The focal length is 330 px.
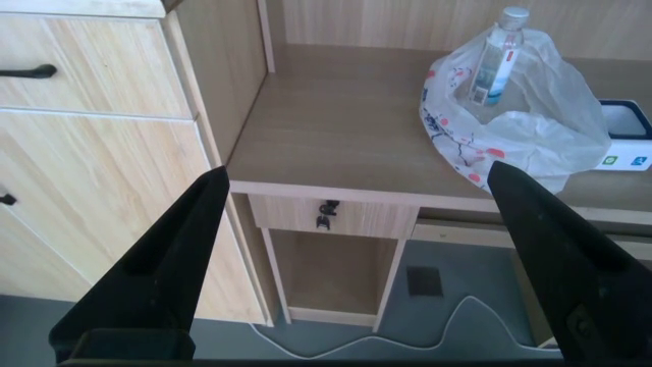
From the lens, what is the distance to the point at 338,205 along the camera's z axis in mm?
558

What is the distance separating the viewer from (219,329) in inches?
41.28

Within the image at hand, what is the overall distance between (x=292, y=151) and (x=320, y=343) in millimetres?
690

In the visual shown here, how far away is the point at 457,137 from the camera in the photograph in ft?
1.674

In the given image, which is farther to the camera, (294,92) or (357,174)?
(294,92)

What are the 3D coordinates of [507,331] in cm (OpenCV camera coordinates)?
(55.8, 42.4, 103.8)

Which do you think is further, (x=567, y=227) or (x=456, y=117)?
(x=456, y=117)

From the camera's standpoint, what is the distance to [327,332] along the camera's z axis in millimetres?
1043

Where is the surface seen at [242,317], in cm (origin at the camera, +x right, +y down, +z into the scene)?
(-23.7, 35.5, 96.7)

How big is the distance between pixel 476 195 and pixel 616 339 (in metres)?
0.476

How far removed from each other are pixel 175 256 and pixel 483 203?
0.510 metres

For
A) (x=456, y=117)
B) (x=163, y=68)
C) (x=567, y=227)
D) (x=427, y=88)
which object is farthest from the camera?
(x=427, y=88)

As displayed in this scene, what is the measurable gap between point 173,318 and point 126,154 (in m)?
0.526

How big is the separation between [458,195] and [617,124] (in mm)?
293

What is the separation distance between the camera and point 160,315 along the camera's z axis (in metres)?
0.081

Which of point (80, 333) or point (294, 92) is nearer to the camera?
point (80, 333)

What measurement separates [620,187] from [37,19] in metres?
0.834

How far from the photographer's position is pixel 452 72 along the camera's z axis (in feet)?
1.907

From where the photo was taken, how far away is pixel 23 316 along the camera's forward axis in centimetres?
110.4

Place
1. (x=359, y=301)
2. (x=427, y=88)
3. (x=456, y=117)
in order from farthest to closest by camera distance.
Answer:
(x=359, y=301) → (x=427, y=88) → (x=456, y=117)

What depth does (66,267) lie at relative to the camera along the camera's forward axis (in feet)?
2.903

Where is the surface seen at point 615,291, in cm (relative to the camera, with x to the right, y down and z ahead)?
(6.2, 2.1, 7.2)

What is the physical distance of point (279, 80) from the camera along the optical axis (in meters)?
0.708
